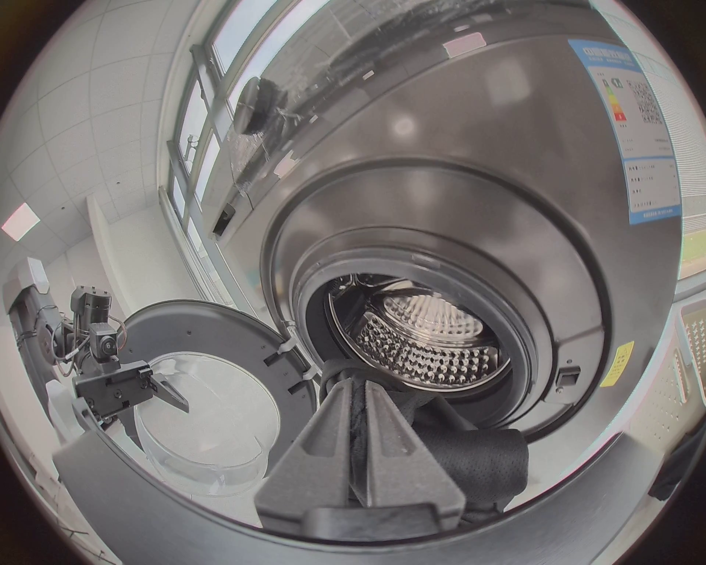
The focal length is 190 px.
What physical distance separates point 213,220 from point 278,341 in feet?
0.80

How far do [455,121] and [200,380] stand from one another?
415 mm

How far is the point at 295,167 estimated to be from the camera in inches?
5.74

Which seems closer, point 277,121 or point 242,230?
point 277,121

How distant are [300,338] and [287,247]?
0.18m

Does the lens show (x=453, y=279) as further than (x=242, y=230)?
No

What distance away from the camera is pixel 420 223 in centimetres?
12.7

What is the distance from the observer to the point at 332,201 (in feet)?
0.51

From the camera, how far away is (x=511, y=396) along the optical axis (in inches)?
5.70

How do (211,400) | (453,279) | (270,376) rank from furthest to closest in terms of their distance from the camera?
(270,376) → (211,400) → (453,279)

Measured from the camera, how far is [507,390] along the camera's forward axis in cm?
17.6

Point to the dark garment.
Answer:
[477,461]

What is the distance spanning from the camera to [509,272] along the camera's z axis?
0.11 metres

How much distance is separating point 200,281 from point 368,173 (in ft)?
12.21

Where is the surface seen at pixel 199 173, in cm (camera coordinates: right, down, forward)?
(-177.1, -124.8, 162.8)

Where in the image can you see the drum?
[427,330]

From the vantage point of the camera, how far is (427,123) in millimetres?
85

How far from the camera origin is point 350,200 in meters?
0.14

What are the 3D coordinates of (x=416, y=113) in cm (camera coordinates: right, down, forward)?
(3.6, -9.7, 8.4)
